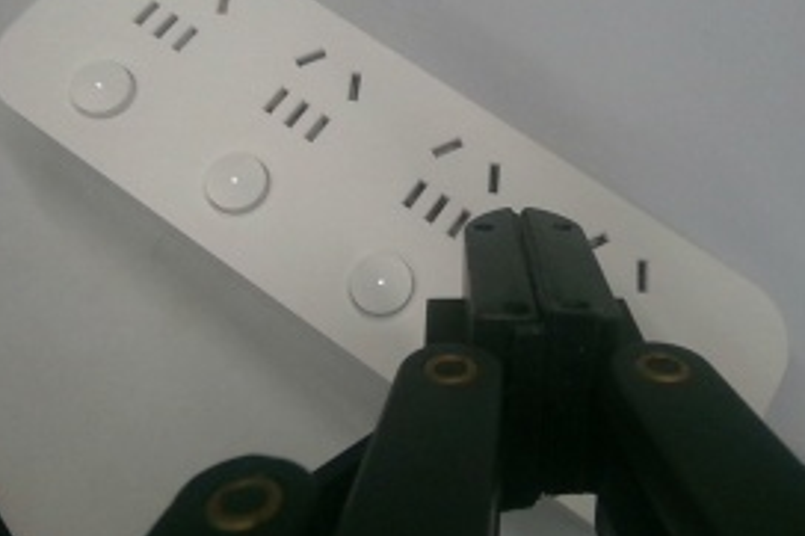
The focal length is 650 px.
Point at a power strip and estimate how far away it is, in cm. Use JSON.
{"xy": [282, 137], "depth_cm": 15.6}
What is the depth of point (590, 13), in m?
0.207
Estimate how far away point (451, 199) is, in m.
0.153
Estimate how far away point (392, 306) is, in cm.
14.4
